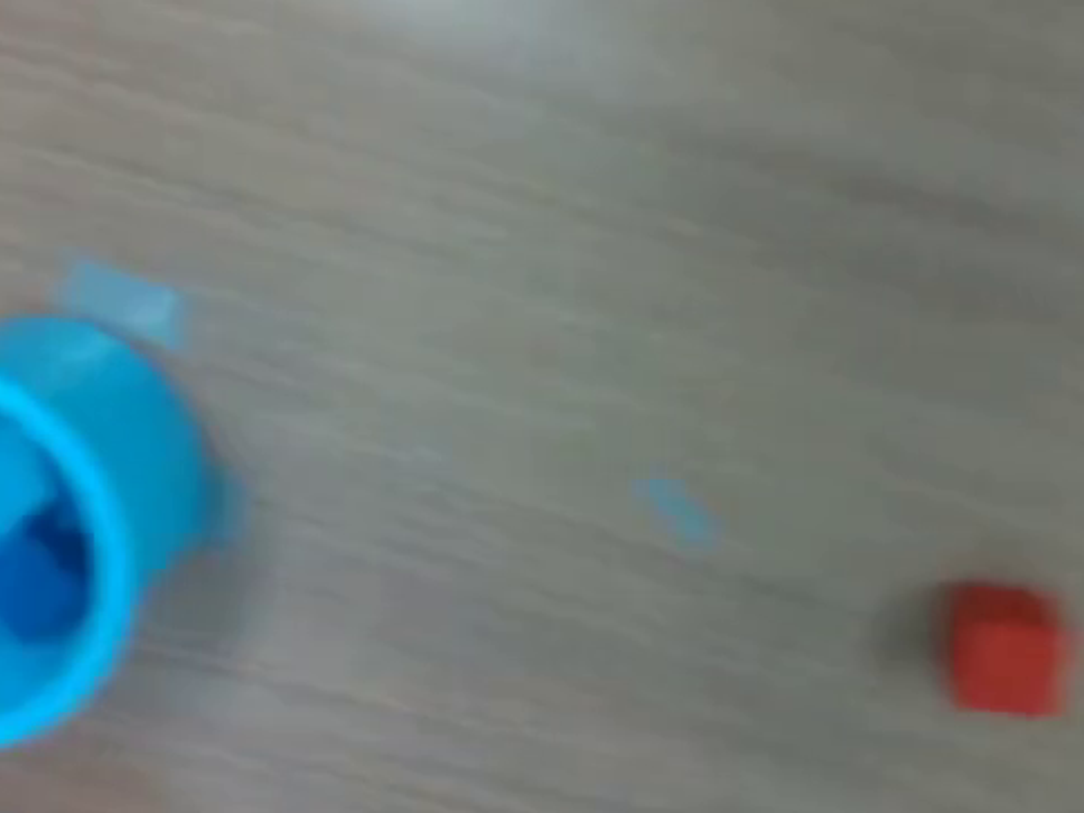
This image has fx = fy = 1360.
the red cube at (1011, 641) - width	3.2 centimeters
